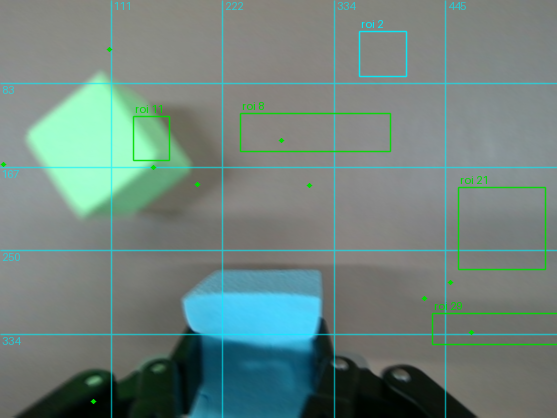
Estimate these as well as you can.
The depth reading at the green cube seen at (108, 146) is 19 cm.
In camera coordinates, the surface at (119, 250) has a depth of 26 cm.
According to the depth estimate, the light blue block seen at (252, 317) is 13 cm from the camera.
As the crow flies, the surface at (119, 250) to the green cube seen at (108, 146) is 10 cm.
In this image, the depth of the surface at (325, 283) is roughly 24 cm.
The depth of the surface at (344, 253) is 24 cm.
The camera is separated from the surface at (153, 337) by 26 cm.
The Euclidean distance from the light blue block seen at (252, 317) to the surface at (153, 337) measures 16 cm.
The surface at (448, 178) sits 23 cm from the camera.
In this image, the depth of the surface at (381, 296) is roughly 24 cm.
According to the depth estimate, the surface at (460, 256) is 23 cm from the camera.
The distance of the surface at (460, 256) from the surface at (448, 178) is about 5 cm.
